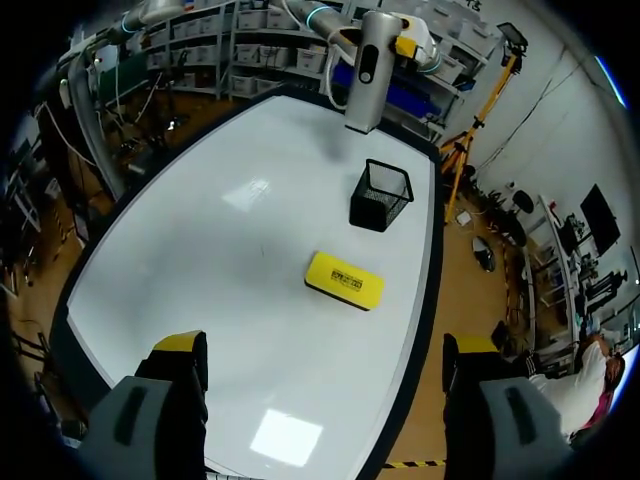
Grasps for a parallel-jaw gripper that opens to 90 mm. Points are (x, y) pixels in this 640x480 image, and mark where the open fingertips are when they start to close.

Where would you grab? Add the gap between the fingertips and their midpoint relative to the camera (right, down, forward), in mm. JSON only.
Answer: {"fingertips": [[341, 315], [354, 261]], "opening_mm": 90, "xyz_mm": [35, 63, 306]}

